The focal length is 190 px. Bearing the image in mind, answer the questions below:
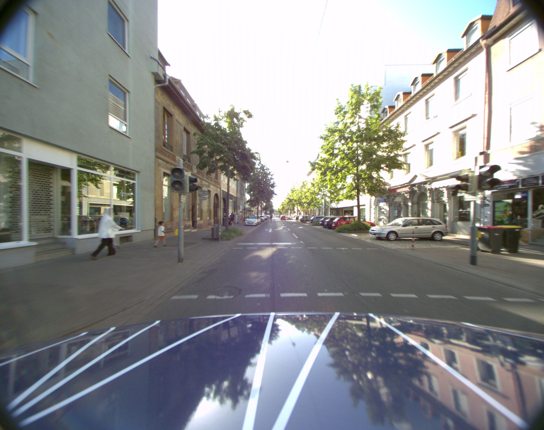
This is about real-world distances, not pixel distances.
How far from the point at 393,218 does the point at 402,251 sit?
46.4 ft

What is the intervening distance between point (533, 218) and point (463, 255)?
5534 millimetres

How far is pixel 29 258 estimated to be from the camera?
4906 millimetres

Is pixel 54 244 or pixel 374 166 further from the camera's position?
pixel 374 166

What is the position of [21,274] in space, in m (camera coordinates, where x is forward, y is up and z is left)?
(4.60, -1.38, 6.06)

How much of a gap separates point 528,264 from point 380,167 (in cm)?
811

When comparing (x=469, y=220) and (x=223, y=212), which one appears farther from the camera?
(x=223, y=212)

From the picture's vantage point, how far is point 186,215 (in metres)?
14.6

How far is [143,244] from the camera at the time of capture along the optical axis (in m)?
9.07

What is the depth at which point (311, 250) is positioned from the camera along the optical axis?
9.16 metres

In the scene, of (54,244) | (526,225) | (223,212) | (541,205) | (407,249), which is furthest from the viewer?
(223,212)

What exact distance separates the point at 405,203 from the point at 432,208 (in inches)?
144

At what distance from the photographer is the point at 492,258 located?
24.4 feet

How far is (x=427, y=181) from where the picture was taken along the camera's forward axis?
15449 millimetres

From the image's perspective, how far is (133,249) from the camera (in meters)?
7.99

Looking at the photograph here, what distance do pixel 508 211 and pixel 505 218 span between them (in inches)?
16.2

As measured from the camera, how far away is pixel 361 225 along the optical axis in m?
16.8

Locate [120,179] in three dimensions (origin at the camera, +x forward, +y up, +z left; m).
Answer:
(9.46, 1.84, 7.55)

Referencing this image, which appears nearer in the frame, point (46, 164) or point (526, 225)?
point (46, 164)

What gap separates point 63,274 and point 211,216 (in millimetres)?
14910

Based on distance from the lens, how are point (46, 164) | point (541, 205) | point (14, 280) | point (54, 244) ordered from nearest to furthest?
point (14, 280) → point (46, 164) → point (54, 244) → point (541, 205)

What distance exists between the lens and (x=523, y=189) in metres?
9.75

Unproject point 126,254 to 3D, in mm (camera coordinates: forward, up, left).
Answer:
(7010, -1381, 5363)
